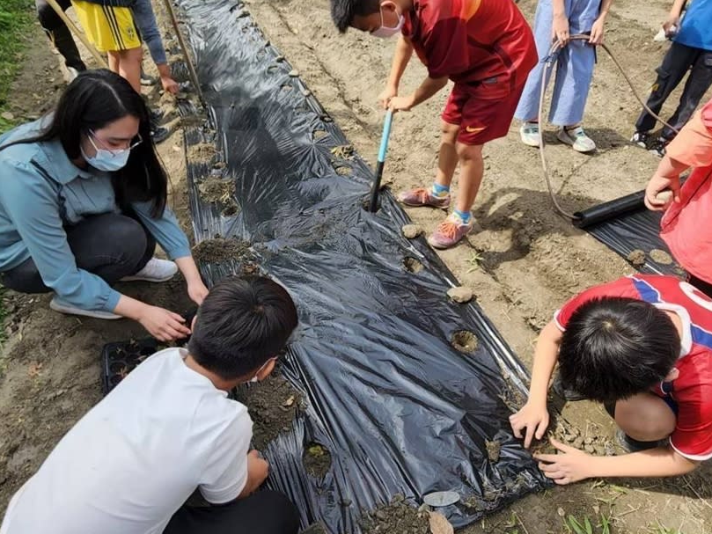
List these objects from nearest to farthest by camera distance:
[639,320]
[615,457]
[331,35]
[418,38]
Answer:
[639,320], [615,457], [418,38], [331,35]

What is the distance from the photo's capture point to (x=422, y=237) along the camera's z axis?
9.24 ft

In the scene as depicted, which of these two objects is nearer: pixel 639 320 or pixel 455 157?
pixel 639 320

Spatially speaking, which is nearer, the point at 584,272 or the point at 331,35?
the point at 584,272

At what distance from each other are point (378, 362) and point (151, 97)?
342 cm

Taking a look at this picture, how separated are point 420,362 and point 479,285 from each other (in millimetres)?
689

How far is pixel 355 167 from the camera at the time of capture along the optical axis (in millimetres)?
3293

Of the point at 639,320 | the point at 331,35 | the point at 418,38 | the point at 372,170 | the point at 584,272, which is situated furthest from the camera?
the point at 331,35

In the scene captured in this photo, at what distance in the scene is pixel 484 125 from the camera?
2.39 meters

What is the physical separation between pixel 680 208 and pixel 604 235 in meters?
1.09

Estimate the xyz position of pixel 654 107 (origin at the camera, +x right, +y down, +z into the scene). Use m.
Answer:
(2.28, -1.22, 3.61)

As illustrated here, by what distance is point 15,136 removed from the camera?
181cm

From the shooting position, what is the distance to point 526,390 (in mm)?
2140

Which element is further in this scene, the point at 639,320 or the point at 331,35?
the point at 331,35

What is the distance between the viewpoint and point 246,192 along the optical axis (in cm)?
312

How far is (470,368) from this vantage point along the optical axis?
2187mm

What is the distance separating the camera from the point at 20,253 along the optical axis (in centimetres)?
203

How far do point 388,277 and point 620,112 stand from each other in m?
3.00

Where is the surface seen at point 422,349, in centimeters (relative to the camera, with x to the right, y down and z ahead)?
(31, 39, 224)

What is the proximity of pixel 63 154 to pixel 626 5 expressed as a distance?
6450 millimetres

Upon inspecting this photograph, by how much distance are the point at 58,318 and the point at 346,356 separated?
57.1 inches

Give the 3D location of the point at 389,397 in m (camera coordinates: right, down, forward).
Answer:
(0.14, 0.56, 2.05)

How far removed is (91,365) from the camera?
2199 mm
